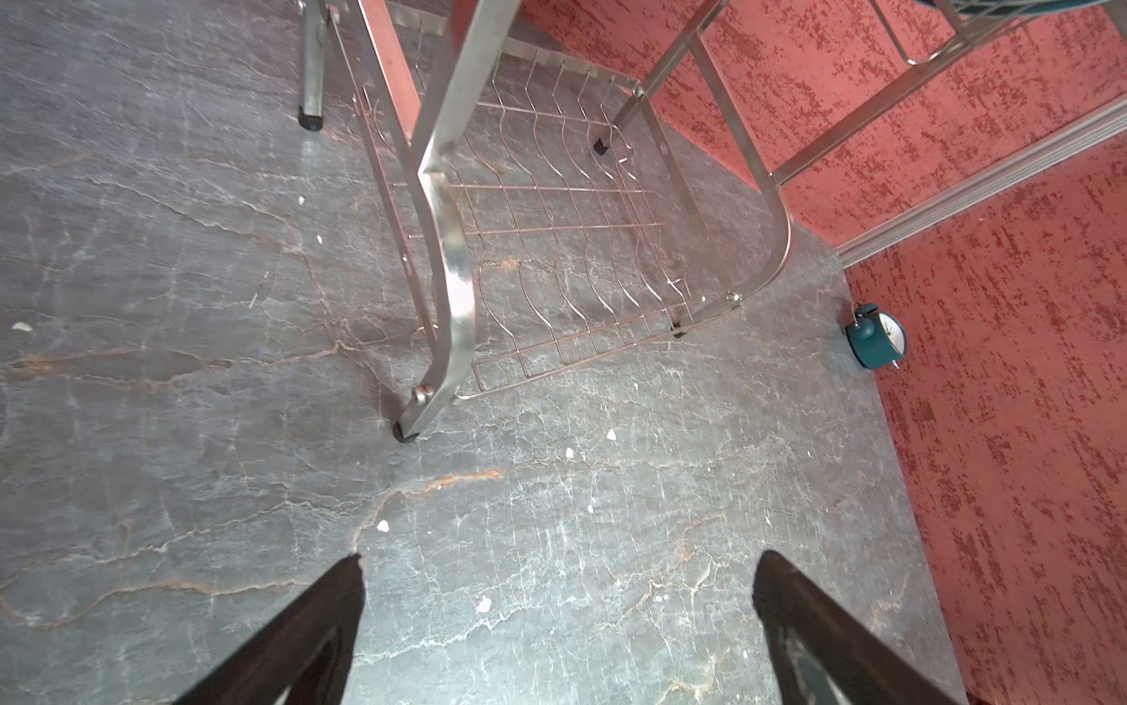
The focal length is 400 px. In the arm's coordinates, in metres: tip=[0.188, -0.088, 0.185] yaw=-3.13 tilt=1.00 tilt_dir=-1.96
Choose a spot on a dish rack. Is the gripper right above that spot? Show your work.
Dish rack: at (454, 286)
Where the gripper would land: (396, 559)
Gap right in the picture ~ -0.022 m (measured parallel to the ground, though from here the point appears right of the landing spot)
Gap up in the picture ~ 0.089 m
Picture right, in the arm's axes = (cos(yaw), sin(yaw)) = (cos(-3.13), sin(-3.13)) = (-1.000, -0.012)
Picture up, in the arm's axes = (-sin(yaw), cos(yaw)) = (0.012, -1.000)
Move = gap right * picture right + gap up * picture up = -0.022 * (-1.000, -0.012) + 0.089 * (0.012, -1.000) = (0.023, -0.089) m
Target = tip + move = (0.188, -0.088) + (0.023, -0.089) = (0.211, -0.177) m
Length of the move = sqrt(0.023**2 + (-0.089)**2) = 0.092 m
Lined up (within 0.02 m)? 0.092 >= 0.02, so no
